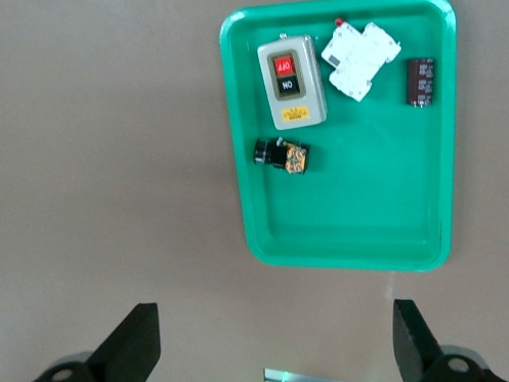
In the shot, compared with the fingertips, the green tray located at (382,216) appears higher.
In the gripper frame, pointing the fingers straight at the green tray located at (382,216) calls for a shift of 4.4 in right and 1.7 in down.
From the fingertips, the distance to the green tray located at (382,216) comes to 14.6 in.
